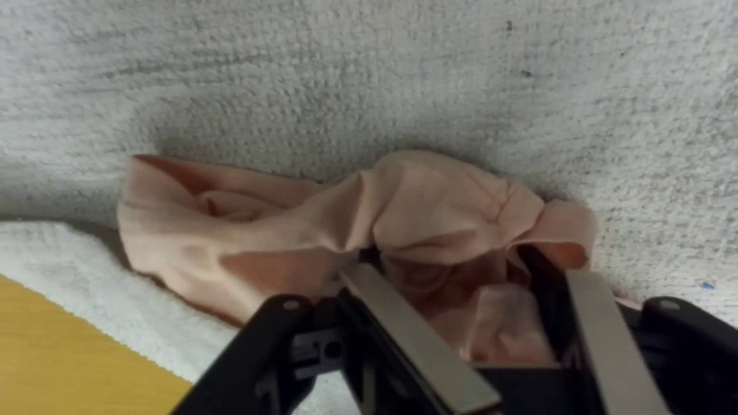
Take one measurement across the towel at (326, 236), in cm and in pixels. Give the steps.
Actual span ≈ 14.9 cm
Opposite edges: (119, 203), (525, 268)
Span in pixels = √((525 − 119)² + (268 − 203)²) = 411 px
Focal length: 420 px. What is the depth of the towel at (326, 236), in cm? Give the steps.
Depth = focal length × actual span ÷ span in pixels = 420 × 14.9 ÷ 411 = 15.2 cm
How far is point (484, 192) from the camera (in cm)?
14.8
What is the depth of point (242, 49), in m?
0.142
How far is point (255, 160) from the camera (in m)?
0.166
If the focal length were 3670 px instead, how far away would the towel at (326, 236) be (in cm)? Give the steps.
Depth = focal length × actual span ÷ span in pixels = 3670 × 14.9 ÷ 411 = 133.0 cm
